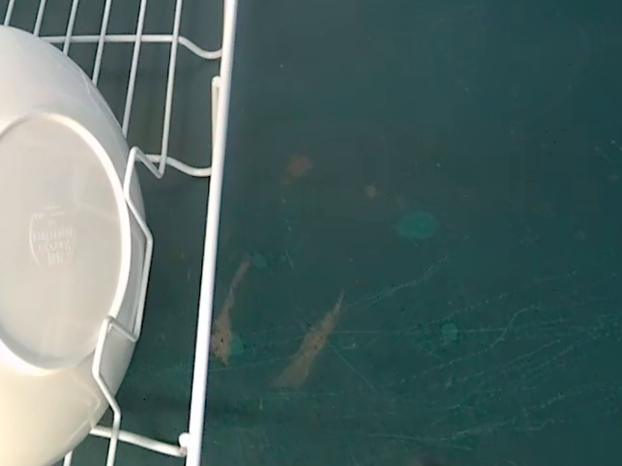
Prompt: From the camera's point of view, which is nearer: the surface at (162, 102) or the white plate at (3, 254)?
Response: white plate at (3, 254)

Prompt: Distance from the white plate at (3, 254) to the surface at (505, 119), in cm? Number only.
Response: 28.8

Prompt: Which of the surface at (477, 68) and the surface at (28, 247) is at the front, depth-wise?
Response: surface at (28, 247)

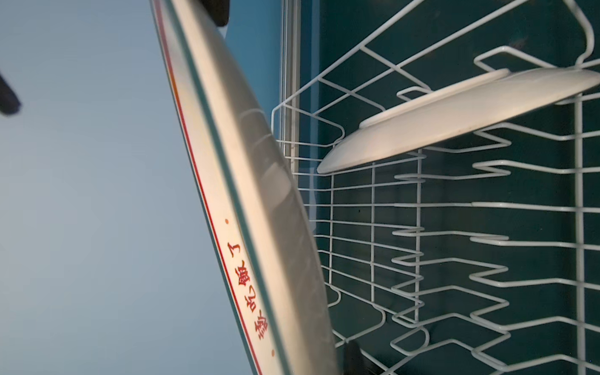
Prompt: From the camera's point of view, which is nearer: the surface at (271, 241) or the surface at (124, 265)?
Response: surface at (271, 241)

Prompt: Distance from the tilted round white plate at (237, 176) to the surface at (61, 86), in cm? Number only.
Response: 47.1

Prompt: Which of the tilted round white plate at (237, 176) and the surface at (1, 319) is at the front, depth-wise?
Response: tilted round white plate at (237, 176)

